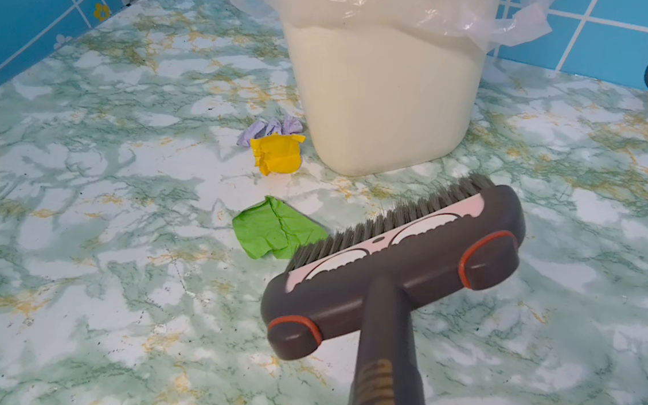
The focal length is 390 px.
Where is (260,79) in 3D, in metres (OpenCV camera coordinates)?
(-0.083, -0.160, 0.571)

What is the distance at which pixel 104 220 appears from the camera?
17.30 inches

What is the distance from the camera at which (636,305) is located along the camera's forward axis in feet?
0.955

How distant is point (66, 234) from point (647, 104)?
0.680m

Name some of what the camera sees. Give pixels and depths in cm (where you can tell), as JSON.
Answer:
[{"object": "lavender paper wad", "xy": [258, 132]}, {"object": "green wad", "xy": [273, 228], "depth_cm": 38.8}, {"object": "cream plastic bin", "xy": [380, 94], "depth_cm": 34.6}]

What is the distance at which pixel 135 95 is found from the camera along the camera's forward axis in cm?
58.1

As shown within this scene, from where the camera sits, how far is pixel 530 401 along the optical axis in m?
0.261

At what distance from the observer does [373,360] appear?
3.99 inches

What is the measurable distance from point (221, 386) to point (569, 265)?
0.316m

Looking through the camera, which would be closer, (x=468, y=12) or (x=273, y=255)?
(x=468, y=12)

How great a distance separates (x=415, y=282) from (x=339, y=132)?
24.8cm

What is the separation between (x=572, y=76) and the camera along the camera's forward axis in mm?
494

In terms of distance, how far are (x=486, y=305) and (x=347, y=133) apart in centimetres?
19.8

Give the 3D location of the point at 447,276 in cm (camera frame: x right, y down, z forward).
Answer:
(5.0, 2.8, 14.9)

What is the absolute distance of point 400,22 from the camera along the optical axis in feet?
0.956

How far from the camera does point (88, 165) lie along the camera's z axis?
50.0 cm

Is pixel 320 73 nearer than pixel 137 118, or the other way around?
pixel 320 73

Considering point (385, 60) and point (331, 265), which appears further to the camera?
point (385, 60)
